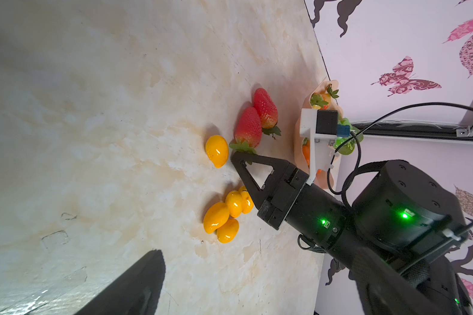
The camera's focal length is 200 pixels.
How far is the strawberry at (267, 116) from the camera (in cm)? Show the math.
Actual size ~ 7.2 cm
Edges: (258, 88), (274, 134)
Apparent size = sqrt((274 - 258)**2 + (134 - 88)**2) = 49 px
Distance = focal length * actual size / apparent size = 200 * 7.2 / 49 = 29.4 cm
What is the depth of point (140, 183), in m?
0.184
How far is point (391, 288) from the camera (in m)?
0.069
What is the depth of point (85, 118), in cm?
14.7
